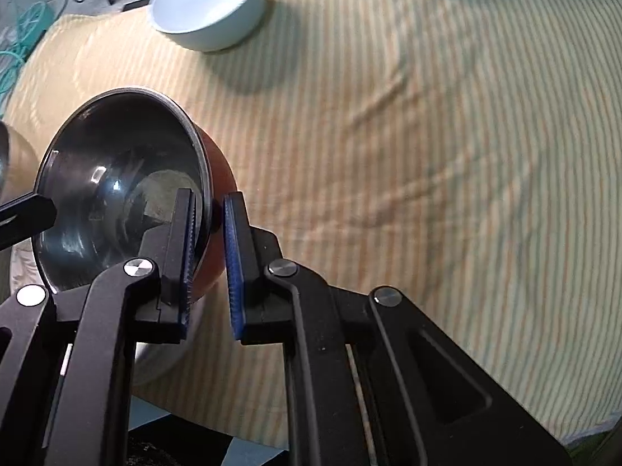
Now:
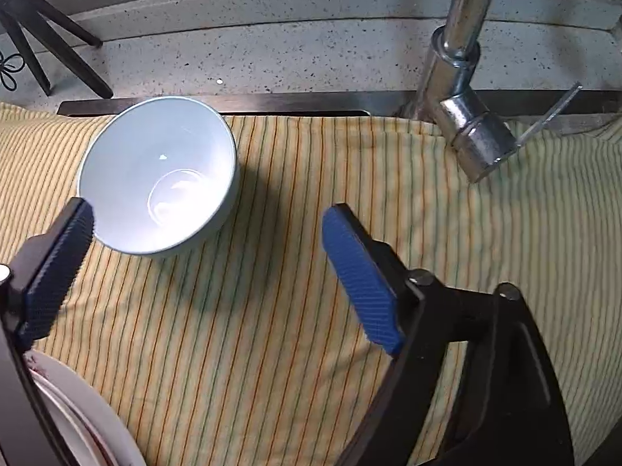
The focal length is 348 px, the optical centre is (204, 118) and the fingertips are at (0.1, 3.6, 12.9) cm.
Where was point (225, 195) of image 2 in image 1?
out of view
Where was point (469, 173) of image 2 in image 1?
out of view
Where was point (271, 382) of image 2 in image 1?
[306, 142]
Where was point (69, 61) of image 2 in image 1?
out of view
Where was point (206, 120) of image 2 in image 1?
out of view
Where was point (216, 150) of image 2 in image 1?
out of view
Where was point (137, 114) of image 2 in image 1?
out of view
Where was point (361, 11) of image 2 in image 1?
out of view
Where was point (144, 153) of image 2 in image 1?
out of view
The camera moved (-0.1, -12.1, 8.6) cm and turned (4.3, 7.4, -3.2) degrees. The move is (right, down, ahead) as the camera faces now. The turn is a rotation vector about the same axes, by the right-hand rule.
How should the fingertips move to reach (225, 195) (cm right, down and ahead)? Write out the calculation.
In image 1: out of view, so can't triangulate
Depth ≈ 17.9 cm
Right of the camera = (x − centre x) × depth / focal length = (225 − 204) × 17.9 / 348 = 1.1 cm
Down from the camera = (y − centre y) × depth / focal length = (195 − 118) × 17.9 / 348 = 4.0 cm
From the fingertips = (right, down, depth) − fingertips = (1.1, 4.0, 17.9) − (0.1, 3.6, 12.9) = (1.0, 0.4, 5.0) cm
Between the fingers? no
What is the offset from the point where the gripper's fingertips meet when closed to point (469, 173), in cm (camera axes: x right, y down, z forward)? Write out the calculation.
In image 1: out of view, so can't triangulate
Depth ≈ 17.1 cm
Right of the camera ≈ 16.8 cm
Down from the camera ≈ 3.5 cm
From the fingertips = (right, down, depth) − fingertips = (16.8, 3.5, 17.1) − (0.1, 3.6, 12.9) = (16.7, -0.1, 4.2) cm
Between the fingers? no
